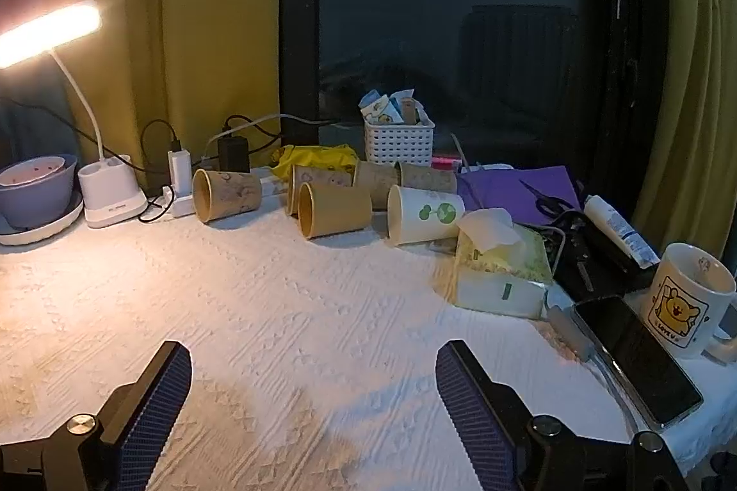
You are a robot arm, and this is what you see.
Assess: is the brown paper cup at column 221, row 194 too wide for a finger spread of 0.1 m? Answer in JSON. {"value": false}
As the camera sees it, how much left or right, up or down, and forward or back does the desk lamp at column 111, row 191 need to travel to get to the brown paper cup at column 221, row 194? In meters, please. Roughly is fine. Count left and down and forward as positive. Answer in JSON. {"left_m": -0.19, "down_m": 0.01, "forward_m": -0.04}
